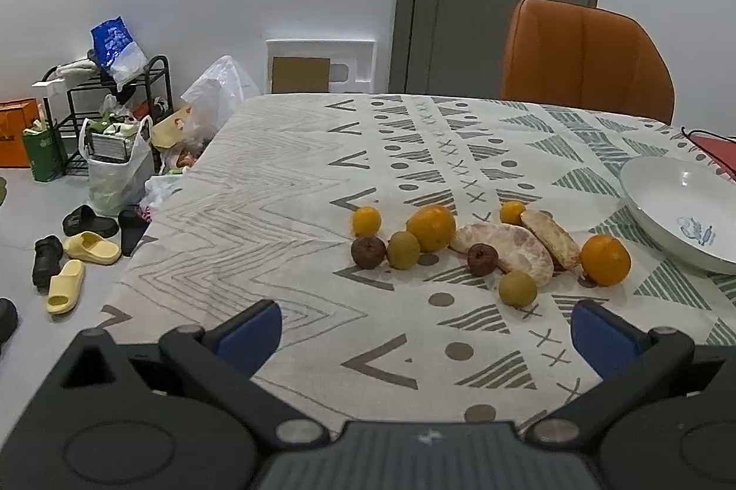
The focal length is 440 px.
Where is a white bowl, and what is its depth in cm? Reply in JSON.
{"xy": [693, 213], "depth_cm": 44.3}
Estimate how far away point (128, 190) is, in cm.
140.3
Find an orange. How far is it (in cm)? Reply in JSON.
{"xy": [605, 259], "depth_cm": 32.2}
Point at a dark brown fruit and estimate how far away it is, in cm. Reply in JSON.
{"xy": [480, 256], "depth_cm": 33.2}
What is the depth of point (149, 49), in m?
1.557
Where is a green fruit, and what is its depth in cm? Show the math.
Pixel: (402, 246)
Opposite edges: (403, 231), (403, 269)
Size in the image = 269 - 231 = 38 px
Physical size ≈ 2.8 cm
Depth = focal length × physical size / size in the image = 440 × 2.8 / 38 = 32.4 cm
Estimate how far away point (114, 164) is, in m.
1.327
